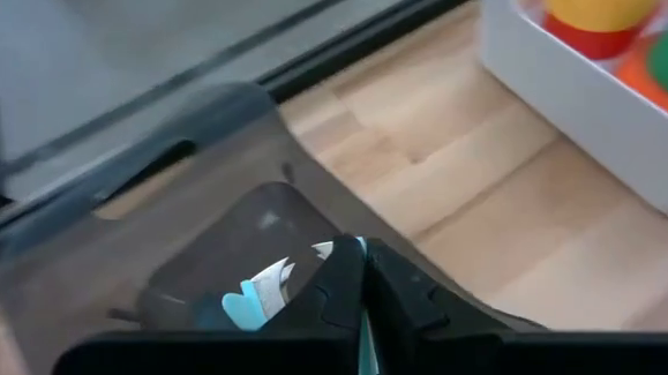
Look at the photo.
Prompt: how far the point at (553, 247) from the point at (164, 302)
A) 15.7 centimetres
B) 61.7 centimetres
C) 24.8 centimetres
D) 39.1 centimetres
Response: C

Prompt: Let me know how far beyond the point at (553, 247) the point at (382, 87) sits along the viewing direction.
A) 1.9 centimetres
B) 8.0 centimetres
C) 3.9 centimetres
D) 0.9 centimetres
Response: B

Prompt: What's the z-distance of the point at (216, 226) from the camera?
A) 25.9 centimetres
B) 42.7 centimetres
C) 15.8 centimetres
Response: A

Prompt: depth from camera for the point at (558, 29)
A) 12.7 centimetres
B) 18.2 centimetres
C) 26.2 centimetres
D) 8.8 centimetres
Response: C

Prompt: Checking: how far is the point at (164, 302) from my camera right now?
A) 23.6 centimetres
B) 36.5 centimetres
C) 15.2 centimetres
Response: A

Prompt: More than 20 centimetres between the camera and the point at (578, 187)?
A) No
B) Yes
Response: B

